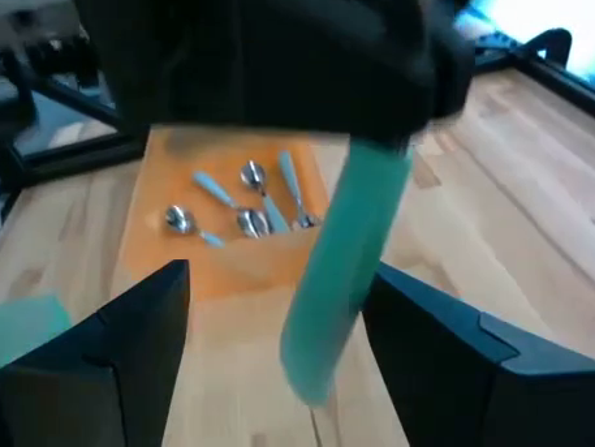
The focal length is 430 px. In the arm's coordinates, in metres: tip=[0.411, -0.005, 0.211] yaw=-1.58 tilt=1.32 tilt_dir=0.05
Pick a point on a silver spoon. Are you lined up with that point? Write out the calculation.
Silver spoon: at (181, 219)
Spot straight below the gripper: (285, 283)
Offset right in the picture: about -0.127 m
Offset up in the picture: about 0.302 m
Picture right, in the arm's axes = (cos(yaw), sin(yaw)) = (cos(-1.58), sin(-1.58)) = (-0.009, -1.000)
Picture up, in the arm's axes = (-sin(yaw), cos(yaw)) = (1.000, -0.009)
Move = offset right * picture right + offset up * picture up = -0.127 * (-0.009, -1.000) + 0.302 * (1.000, -0.009) = (0.303, 0.124) m
Target = tip + move = (0.411, -0.005) + (0.303, 0.124) = (0.714, 0.119) m
Distance to move = sqrt(0.303^2 + 0.124^2) = 0.327 m
Lined up (within 0.02 m)? 0.327 >= 0.02, so no
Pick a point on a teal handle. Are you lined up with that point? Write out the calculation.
Teal handle: at (203, 180)
Spot straight below the gripper: (285, 283)
Offset right in the picture: about -0.106 m
Offset up in the picture: about 0.373 m
Picture right, in the arm's axes = (cos(yaw), sin(yaw)) = (cos(-1.58), sin(-1.58)) = (-0.009, -1.000)
Picture up, in the arm's axes = (-sin(yaw), cos(yaw)) = (1.000, -0.009)
Move = offset right * picture right + offset up * picture up = -0.106 * (-0.009, -1.000) + 0.373 * (1.000, -0.009) = (0.374, 0.103) m
Target = tip + move = (0.411, -0.005) + (0.374, 0.103) = (0.785, 0.098) m
Distance to move = sqrt(0.374^2 + 0.103^2) = 0.388 m
Lined up (within 0.02 m)? 0.388 >= 0.02, so no
